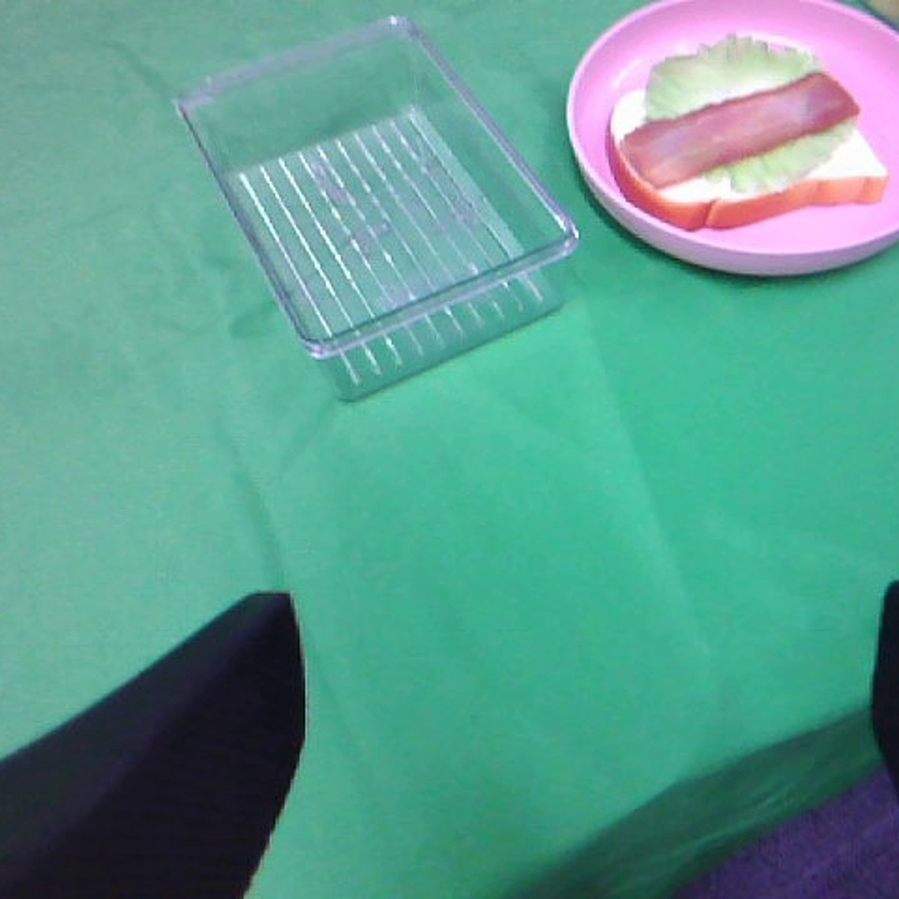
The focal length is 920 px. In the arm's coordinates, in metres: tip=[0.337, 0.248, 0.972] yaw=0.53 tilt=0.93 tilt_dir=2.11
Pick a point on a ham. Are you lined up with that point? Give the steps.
Ham: at (667, 150)
Going straight down, the gripper lands at: (570, 875)
Offset right in the picture: about 0.045 m
Offset up in the picture: about 0.334 m
Picture right, in the arm's axes = (cos(yaw), sin(yaw)) = (cos(0.53), sin(0.53)) = (0.863, 0.506)
Picture up, in the arm's axes = (-sin(yaw), cos(yaw)) = (-0.506, 0.863)
Move = offset right * picture right + offset up * picture up = 0.045 * (0.863, 0.506) + 0.334 * (-0.506, 0.863) = (-0.130, 0.311) m
Goal = tip + move = (0.337, 0.248) + (-0.130, 0.311) = (0.207, 0.559) m
Length of the move = sqrt((-0.130)^2 + 0.311^2) = 0.337 m
Lined up (within 0.02 m)? 0.337 >= 0.02, so no
